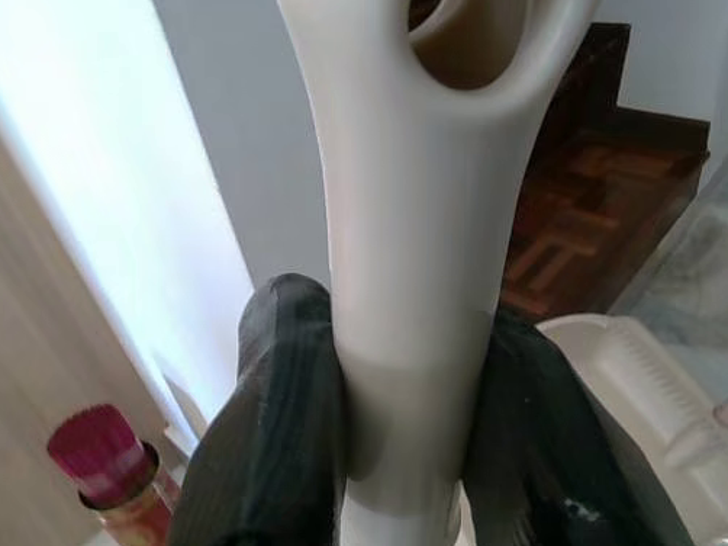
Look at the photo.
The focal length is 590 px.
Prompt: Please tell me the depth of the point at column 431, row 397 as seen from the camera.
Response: 0.075 m

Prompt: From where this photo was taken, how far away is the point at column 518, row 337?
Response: 0.080 m

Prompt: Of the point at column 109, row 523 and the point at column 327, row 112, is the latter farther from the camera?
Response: no

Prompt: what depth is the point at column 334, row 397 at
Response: 0.070 m

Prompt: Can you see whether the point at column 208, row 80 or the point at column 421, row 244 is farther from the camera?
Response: the point at column 208, row 80

